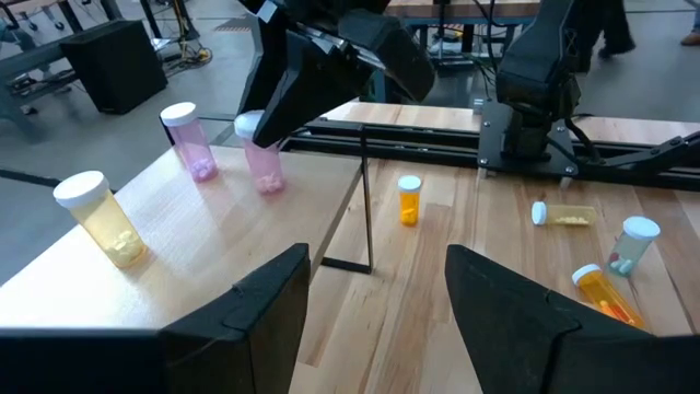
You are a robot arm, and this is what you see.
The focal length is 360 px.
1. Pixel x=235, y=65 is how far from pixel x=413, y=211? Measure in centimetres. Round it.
~345 centimetres.
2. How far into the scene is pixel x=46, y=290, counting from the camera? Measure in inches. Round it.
~9 inches.
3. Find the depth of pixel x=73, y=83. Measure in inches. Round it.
~129 inches.
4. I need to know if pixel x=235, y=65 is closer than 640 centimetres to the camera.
Yes.
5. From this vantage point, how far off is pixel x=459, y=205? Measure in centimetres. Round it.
~46 centimetres.
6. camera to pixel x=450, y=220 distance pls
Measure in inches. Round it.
~17 inches.
